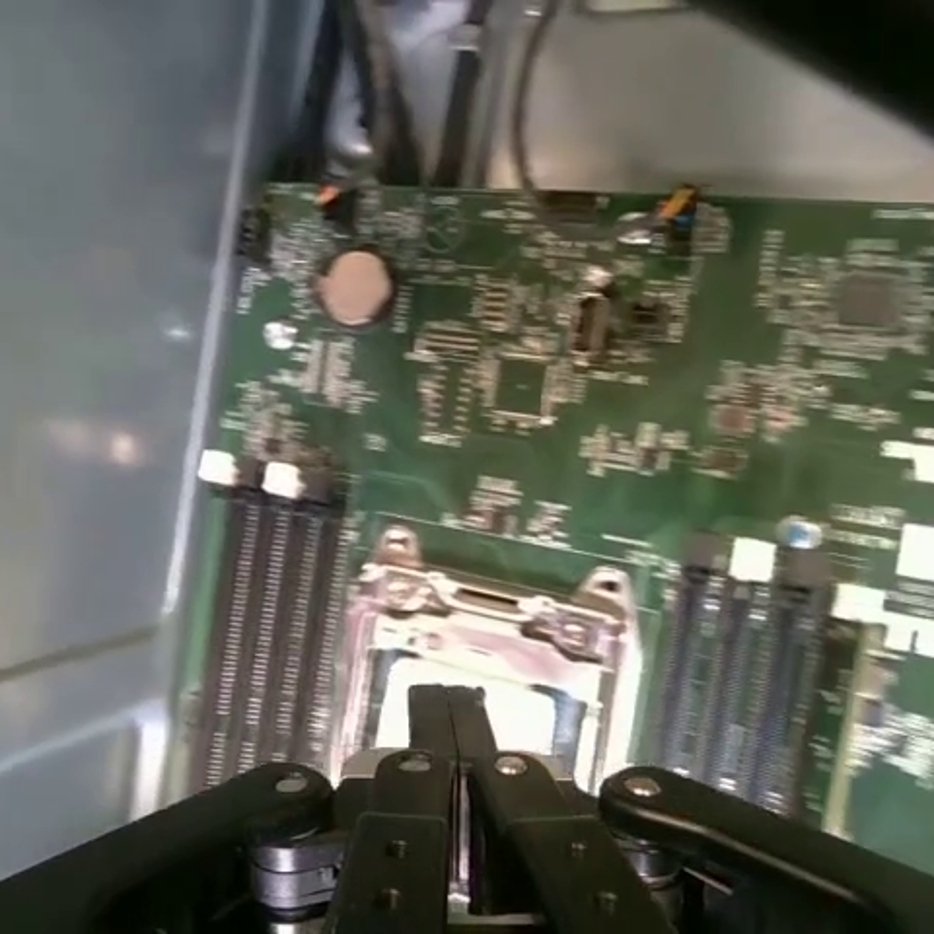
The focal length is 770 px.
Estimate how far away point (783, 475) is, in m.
0.17
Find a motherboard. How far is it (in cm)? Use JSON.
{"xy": [660, 485], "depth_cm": 18.3}
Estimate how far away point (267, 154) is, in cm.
22.7
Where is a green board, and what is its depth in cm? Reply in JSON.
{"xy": [802, 384], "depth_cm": 17.3}
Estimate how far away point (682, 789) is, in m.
0.11
